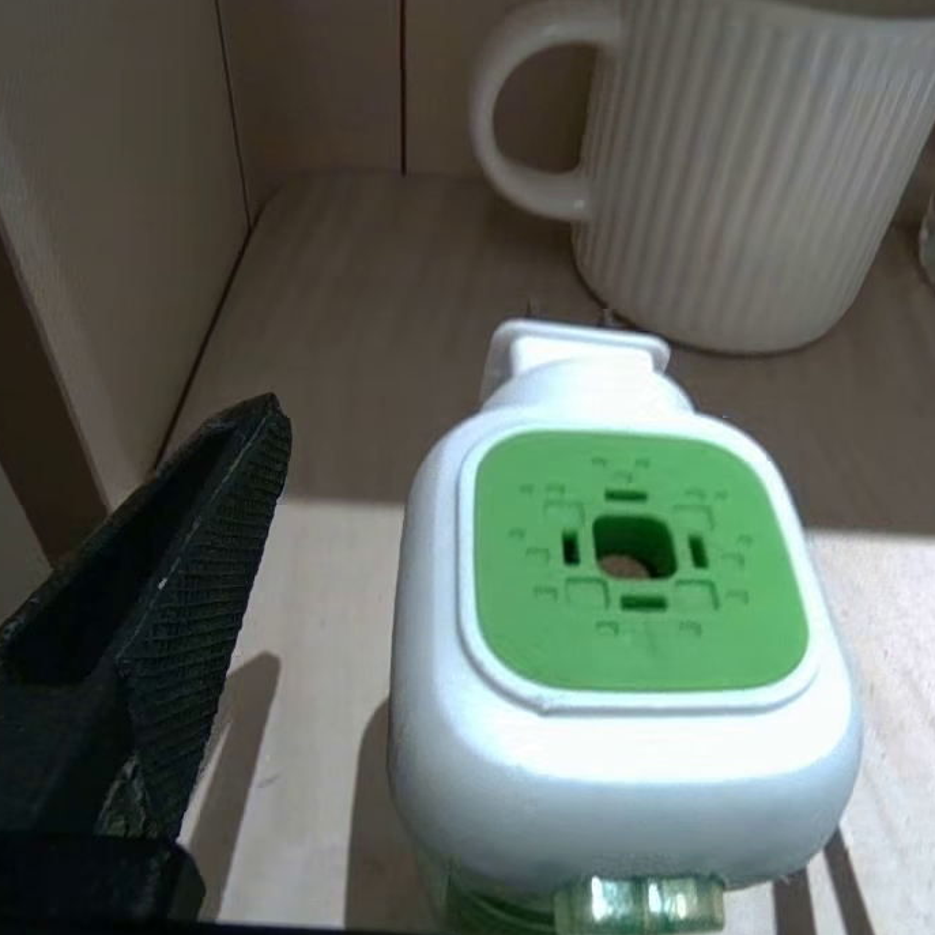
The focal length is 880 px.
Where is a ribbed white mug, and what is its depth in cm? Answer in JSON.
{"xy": [769, 89], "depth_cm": 19.7}
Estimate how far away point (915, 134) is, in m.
0.216
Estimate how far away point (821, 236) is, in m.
0.225
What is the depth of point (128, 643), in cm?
7.3
